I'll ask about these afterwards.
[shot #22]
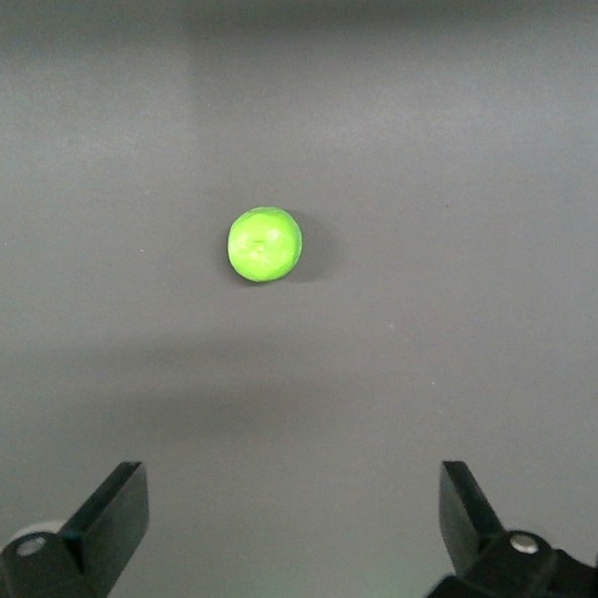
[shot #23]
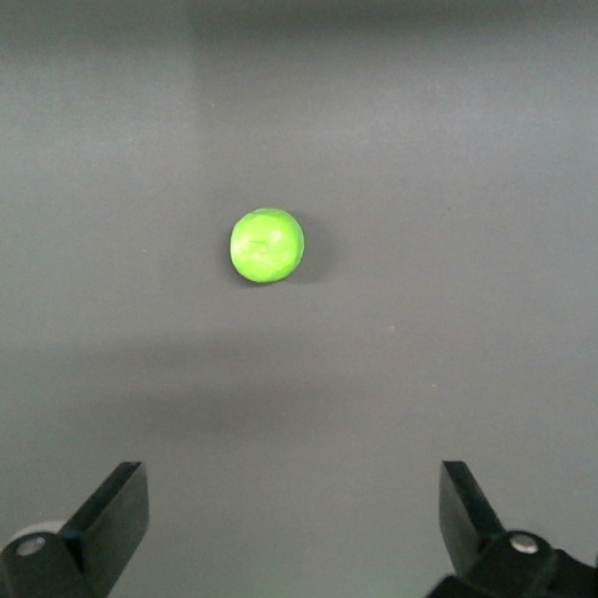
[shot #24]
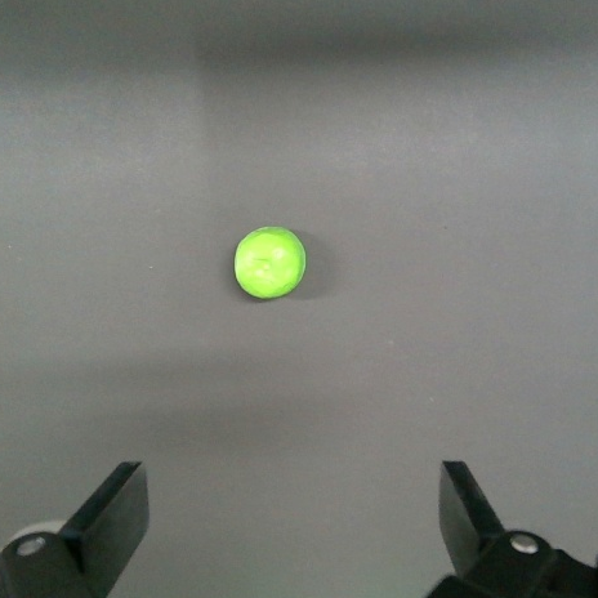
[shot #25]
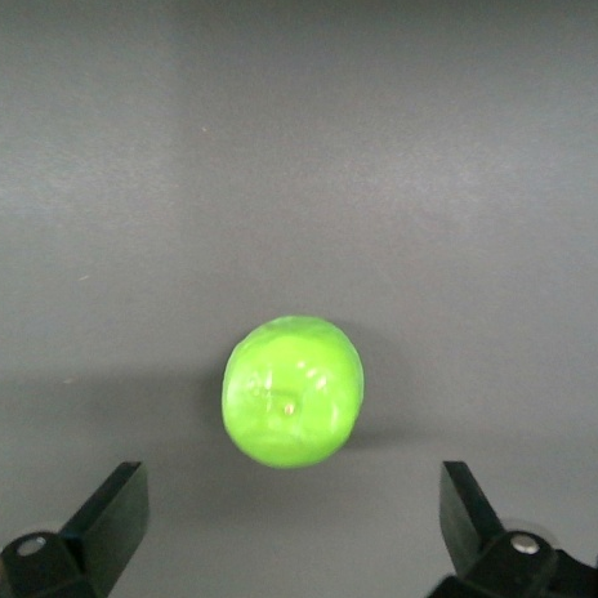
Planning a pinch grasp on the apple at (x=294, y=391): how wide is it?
6.8 centimeters
